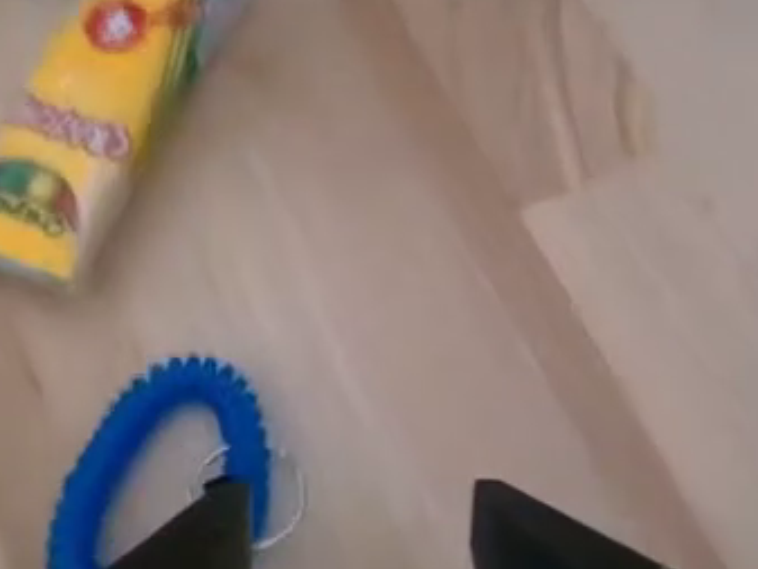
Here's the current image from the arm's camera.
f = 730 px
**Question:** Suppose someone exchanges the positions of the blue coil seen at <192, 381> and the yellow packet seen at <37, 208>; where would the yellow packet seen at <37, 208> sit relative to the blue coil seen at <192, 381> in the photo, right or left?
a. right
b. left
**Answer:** a

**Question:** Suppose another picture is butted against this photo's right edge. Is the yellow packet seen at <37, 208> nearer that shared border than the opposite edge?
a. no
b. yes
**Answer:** a

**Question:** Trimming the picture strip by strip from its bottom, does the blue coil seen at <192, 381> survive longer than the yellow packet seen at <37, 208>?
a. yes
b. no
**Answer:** b

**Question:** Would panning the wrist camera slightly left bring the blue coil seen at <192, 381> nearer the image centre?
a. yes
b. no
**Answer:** a

